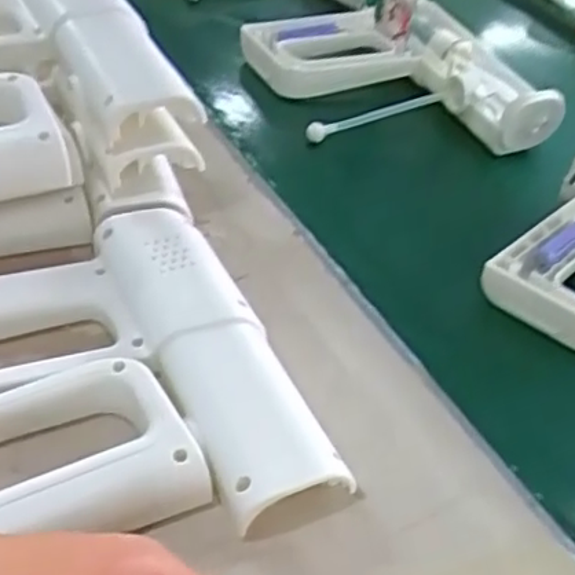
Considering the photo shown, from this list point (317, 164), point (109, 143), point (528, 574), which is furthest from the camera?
point (317, 164)

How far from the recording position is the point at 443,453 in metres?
0.405

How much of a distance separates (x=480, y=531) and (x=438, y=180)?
1.115 feet

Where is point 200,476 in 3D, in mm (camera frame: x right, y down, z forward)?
(-40, 87, 370)

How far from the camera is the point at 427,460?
40.2cm

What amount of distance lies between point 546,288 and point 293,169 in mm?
222

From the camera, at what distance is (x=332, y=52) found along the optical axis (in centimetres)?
68.8

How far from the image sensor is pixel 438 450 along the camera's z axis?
406 millimetres

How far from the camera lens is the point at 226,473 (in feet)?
1.220

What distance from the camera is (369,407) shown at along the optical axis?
0.422 meters

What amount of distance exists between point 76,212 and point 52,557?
0.911ft

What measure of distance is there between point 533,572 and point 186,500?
0.521 feet

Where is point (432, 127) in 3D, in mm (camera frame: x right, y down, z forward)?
(113, -125, 647)

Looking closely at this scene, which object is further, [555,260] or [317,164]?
[317,164]

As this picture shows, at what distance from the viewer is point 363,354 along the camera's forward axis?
1.461ft

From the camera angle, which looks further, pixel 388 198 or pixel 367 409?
pixel 388 198

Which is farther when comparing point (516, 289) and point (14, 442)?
point (516, 289)

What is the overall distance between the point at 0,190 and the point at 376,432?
243 millimetres

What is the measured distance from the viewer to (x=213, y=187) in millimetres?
548

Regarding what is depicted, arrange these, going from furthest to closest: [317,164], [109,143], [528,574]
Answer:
1. [317,164]
2. [109,143]
3. [528,574]

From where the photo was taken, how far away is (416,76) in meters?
0.690

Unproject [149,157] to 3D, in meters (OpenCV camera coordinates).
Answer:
(-0.083, -0.078, 0.492)

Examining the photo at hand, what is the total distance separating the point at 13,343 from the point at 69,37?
0.206 m
